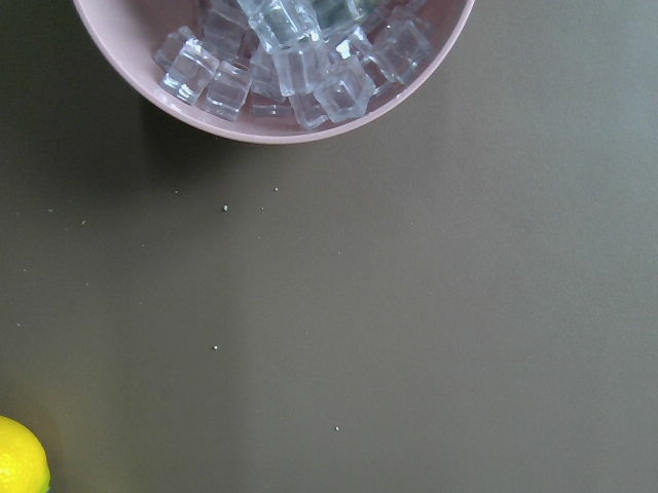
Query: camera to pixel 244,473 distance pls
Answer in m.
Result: roughly 0.352 m
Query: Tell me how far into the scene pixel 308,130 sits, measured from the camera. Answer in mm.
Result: roughly 247 mm
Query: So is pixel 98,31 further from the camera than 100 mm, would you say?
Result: yes
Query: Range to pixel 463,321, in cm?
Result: roughly 34.0 cm
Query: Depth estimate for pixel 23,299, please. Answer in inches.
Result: roughly 13.2 in
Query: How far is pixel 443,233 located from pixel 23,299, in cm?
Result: roughly 30.0 cm
